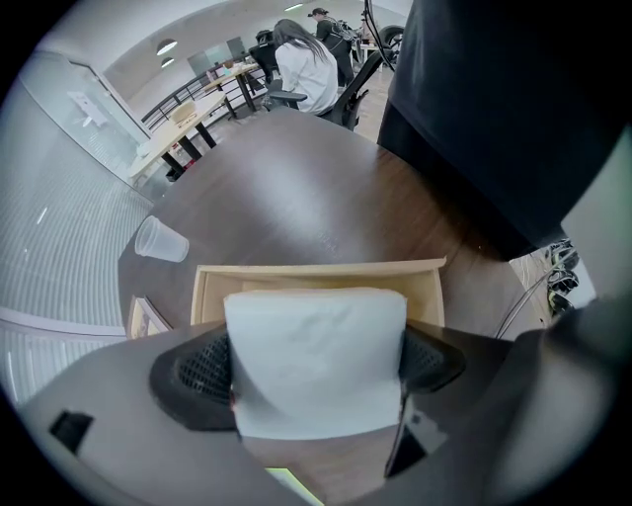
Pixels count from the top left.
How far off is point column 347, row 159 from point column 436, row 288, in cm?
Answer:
24.7 cm
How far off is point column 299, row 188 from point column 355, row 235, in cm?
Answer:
12.3 cm
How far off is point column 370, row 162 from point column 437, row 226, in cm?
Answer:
15.7 cm
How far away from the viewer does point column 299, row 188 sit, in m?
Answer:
0.239 m
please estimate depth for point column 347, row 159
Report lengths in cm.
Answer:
24.6 cm
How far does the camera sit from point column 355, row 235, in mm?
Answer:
201 mm
